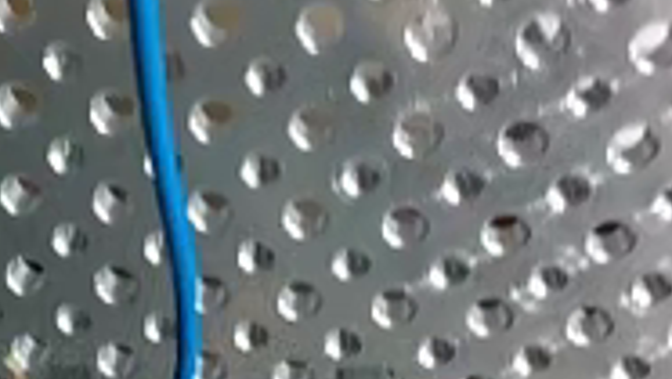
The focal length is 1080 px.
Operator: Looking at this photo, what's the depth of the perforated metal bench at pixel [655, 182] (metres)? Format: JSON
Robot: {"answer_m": 0.220}
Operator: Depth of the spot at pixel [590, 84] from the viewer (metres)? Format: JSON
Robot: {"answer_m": 0.216}
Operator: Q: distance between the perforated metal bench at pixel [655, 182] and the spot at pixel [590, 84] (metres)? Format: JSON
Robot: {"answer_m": 0.023}
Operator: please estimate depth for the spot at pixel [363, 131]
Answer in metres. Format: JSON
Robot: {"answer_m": 0.216}
